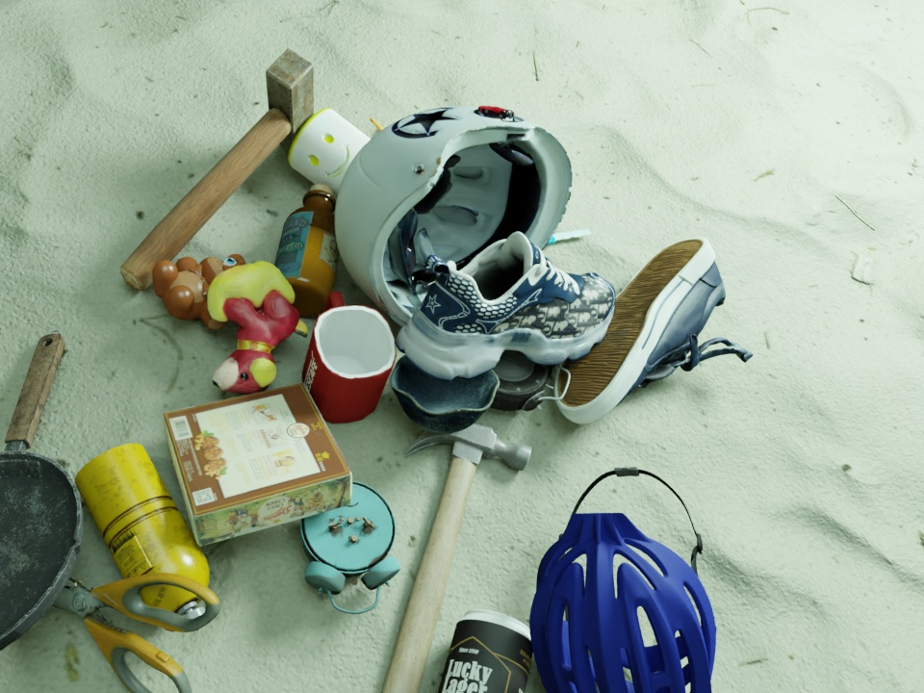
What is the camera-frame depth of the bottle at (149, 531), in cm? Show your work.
Opposite edges: (100, 454), (194, 618)
Physical span across the view ≈ 16.7 cm
Span in pixels = sqrt((194 - 100)^2 + (618 - 454)^2) = 189 px
Focal length ≈ 880 px
Depth = focal length * physical span / span in pixels = 880 * 16.7 / 189 = 77.8 cm
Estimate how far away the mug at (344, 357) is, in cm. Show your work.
Opposite edges: (373, 308), (325, 420)
Physical span across the view ≈ 12.4 cm
Span in pixels = sqrt((373 - 325)^2 + (420 - 308)^2) = 122 px
Depth = focal length * physical span / span in pixels = 880 * 12.4 / 122 = 89.4 cm
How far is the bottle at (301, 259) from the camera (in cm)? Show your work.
Opposite edges: (319, 184), (300, 316)
Physical span across the view ≈ 14.8 cm
Span in pixels = sqrt((319 - 300)^2 + (316 - 184)^2) = 133 px
Depth = focal length * physical span / span in pixels = 880 * 14.8 / 133 = 97.9 cm
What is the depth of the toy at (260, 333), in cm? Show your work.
Opposite edges: (257, 261), (256, 391)
Physical span across the view ≈ 13.3 cm
Span in pixels = sqrt((257 - 256)^2 + (391 - 261)^2) = 130 px
Depth = focal length * physical span / span in pixels = 880 * 13.3 / 130 = 90.0 cm
